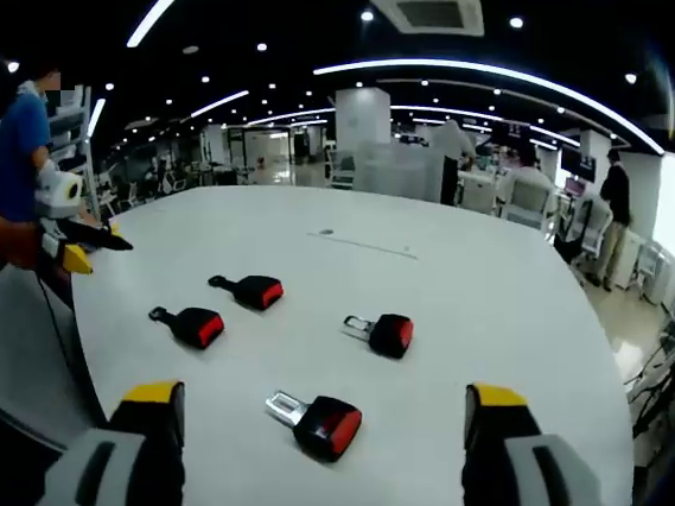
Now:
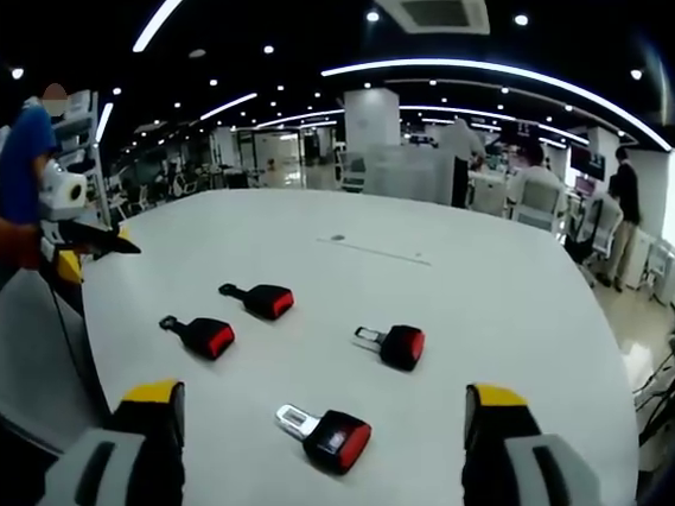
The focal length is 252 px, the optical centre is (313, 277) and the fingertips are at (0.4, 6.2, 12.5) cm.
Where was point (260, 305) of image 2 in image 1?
[249, 296]
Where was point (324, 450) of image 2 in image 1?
[316, 436]
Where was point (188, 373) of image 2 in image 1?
[178, 363]
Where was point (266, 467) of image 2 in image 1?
[257, 454]
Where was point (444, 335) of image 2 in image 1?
[433, 325]
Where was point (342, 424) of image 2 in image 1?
[332, 410]
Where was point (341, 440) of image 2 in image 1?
[332, 426]
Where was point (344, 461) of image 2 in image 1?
[336, 447]
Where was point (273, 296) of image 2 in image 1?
[263, 287]
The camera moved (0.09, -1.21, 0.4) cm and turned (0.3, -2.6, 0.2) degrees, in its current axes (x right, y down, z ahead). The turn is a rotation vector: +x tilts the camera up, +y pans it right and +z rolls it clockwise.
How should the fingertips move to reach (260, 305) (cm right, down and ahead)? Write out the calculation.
In image 1: (249, 296)
Lens distortion: small
Corrected for the turn = (249, 296) rotated by (-0.3, 2.6, -0.2) degrees = (261, 297)
Disparity in y = 297 - 305 = -8 px, too small to triangulate
Estimated depth ≈ 35.9 cm
Right of the camera ≈ -7.8 cm
Down from the camera ≈ 4.1 cm
Offset = (right, down, depth) - fingertips = (-7.8, 4.1, 35.9) - (0.4, 6.2, 12.5) = (-8.2, -2.1, 23.4) cm
Is that point where the fingertips would close? no
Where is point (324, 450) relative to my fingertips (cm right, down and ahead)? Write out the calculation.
In image 1: (316, 436)
Lens distortion: too large to triangulate
Estimated depth ≈ 16.8 cm
Right of the camera ≈ 0.8 cm
Down from the camera ≈ 13.9 cm
Offset = (right, down, depth) - fingertips = (0.8, 13.9, 16.8) - (0.4, 6.2, 12.5) = (0.4, 7.7, 4.3) cm
Is that point where the fingertips would close? no
